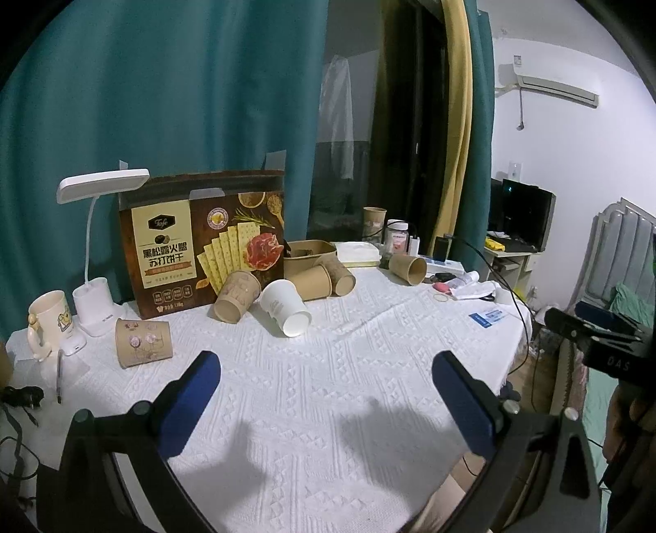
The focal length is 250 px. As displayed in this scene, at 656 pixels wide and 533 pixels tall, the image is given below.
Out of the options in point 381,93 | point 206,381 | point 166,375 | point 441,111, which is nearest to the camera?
point 206,381

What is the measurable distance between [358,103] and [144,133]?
50.79 inches

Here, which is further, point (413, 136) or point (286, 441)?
point (413, 136)

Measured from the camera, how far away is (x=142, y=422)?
55 millimetres

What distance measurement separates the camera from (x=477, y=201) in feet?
3.22

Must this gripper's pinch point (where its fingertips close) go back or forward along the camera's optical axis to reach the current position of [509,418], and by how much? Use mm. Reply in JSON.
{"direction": "back", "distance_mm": 75}

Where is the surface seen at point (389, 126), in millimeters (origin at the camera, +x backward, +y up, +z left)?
(-1138, 817, -344)

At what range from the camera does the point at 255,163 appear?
0.55 metres

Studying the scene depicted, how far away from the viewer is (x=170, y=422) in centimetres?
6.2

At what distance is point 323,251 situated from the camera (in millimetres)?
694

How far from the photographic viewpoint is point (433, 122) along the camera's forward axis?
100.0 cm

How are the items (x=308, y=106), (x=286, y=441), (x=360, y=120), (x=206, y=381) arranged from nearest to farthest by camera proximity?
(x=206, y=381)
(x=286, y=441)
(x=308, y=106)
(x=360, y=120)

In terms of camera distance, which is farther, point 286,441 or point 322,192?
point 322,192

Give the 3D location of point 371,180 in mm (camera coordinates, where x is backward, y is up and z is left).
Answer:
(-1290, 540, -256)

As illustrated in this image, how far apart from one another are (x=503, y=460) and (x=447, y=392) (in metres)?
0.05

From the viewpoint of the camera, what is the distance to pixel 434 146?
3.398ft

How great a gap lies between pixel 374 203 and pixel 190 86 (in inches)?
43.98

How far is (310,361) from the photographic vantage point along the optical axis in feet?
1.18

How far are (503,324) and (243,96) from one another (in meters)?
0.79

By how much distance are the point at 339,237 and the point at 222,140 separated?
1074mm

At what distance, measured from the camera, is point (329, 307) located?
50.1 cm

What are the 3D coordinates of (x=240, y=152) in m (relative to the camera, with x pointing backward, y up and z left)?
(-0.525, 0.303, 0.200)

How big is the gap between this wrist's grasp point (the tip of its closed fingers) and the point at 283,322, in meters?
0.27

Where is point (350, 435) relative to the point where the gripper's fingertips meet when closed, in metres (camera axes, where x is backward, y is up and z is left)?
(-0.116, -0.143, -0.030)

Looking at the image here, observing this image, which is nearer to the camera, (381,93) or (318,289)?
(318,289)

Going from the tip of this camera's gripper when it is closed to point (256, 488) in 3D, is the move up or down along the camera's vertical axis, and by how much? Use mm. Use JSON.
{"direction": "down", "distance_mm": 168}

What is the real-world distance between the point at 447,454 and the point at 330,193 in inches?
56.68
